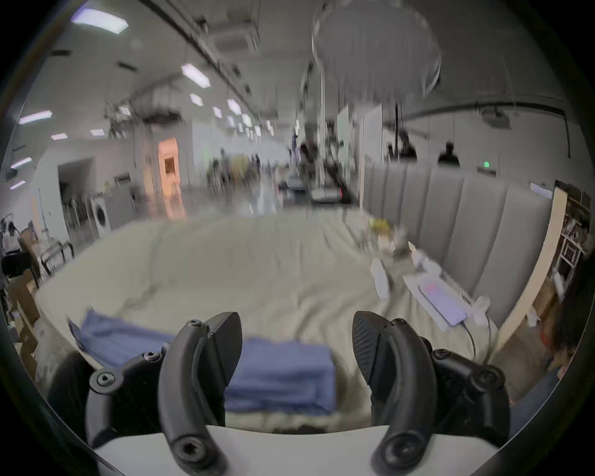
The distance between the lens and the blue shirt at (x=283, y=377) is 19.4 cm.
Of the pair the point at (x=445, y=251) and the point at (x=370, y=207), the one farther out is the point at (x=370, y=207).
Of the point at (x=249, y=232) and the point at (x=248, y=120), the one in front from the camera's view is the point at (x=249, y=232).
